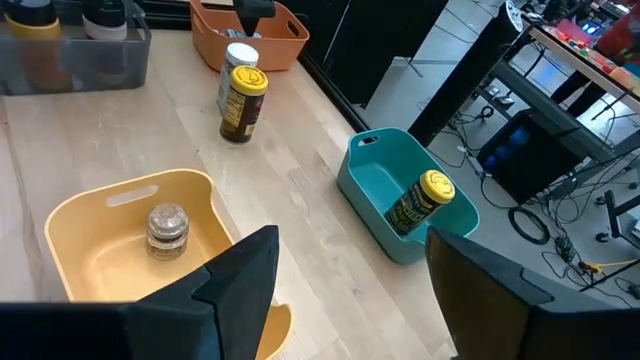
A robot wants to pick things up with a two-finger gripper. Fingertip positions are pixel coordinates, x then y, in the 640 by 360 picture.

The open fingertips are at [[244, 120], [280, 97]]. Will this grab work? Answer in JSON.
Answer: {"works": false, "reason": "slips"}

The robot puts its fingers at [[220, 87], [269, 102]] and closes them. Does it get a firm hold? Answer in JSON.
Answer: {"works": true}

